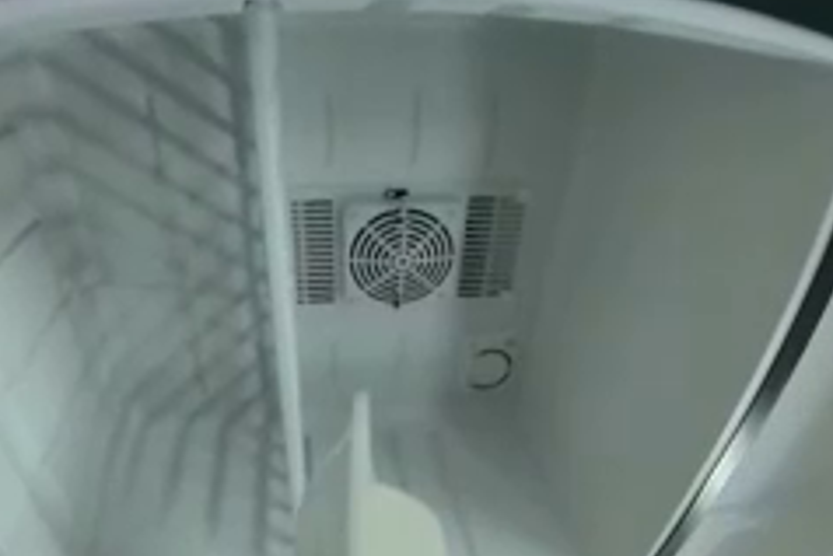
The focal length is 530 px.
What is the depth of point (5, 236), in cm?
27.5
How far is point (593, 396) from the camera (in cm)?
37.9
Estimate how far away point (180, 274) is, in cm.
39.5
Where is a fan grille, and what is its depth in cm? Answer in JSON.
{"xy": [404, 253], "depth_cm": 39.8}
